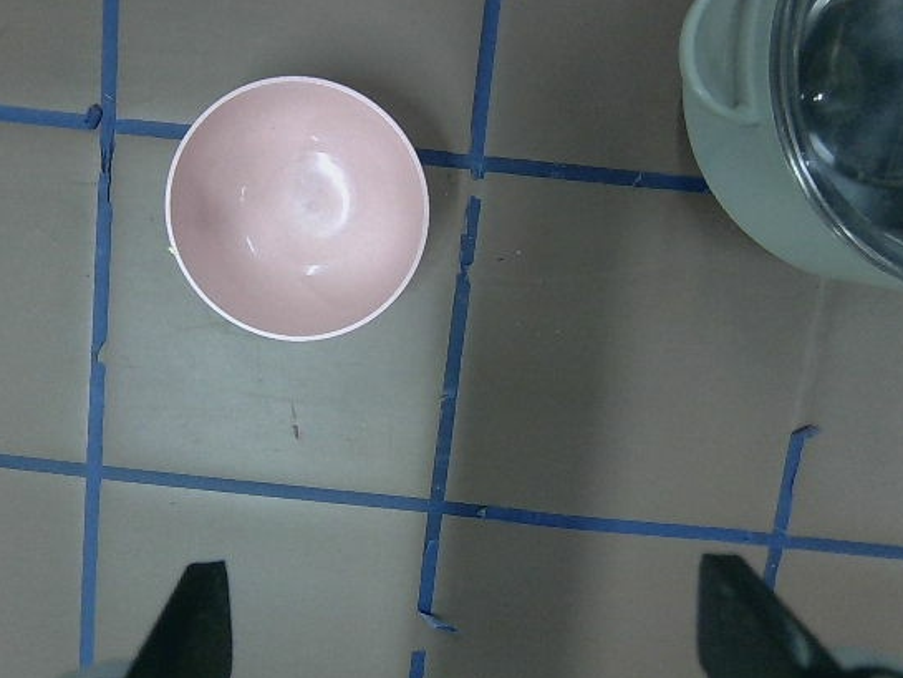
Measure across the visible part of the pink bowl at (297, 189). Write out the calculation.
True span ≈ 15.1 cm
Edges: (297, 77), (297, 340)
Span in pixels = 340 - 77 = 263 px
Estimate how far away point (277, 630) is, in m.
0.553
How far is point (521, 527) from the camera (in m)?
0.537
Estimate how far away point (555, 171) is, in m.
0.494
